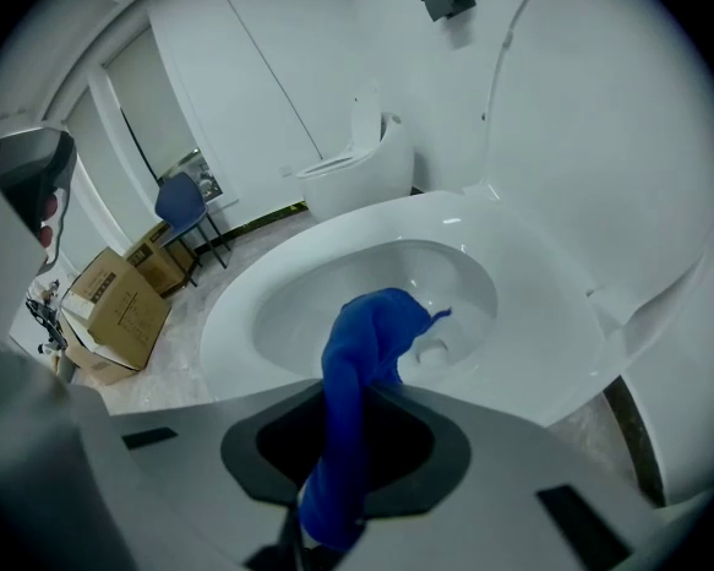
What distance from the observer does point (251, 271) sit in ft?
0.865

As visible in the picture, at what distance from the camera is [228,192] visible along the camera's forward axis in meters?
1.404

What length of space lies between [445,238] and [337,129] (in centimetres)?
161.1

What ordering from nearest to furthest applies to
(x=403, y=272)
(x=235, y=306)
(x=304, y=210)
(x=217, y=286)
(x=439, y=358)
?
(x=235, y=306), (x=403, y=272), (x=439, y=358), (x=217, y=286), (x=304, y=210)

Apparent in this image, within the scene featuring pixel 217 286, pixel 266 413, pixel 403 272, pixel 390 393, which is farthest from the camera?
pixel 217 286

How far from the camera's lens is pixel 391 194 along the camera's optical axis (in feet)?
3.045

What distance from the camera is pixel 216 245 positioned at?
1625mm

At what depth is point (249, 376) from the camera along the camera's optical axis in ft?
0.505

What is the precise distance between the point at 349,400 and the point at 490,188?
38.5 cm

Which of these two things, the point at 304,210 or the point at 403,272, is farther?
the point at 304,210

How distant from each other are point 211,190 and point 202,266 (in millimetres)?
730

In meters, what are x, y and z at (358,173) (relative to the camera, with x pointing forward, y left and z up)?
(0.800, -0.009, 0.530)

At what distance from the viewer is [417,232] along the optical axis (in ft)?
0.916

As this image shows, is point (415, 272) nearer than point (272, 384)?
No

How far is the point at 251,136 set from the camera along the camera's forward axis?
3.789 feet

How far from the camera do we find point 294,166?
4.617 feet

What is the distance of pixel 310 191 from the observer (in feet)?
2.874

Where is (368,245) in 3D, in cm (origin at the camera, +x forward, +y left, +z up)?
(29.4, -1.8, 6.4)

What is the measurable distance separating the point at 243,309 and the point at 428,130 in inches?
47.22

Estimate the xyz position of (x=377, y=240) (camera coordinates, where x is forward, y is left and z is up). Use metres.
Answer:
(0.293, -0.034, 0.072)

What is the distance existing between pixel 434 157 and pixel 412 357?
105.5 centimetres

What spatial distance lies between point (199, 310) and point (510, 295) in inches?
56.11

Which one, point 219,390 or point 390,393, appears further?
point 219,390
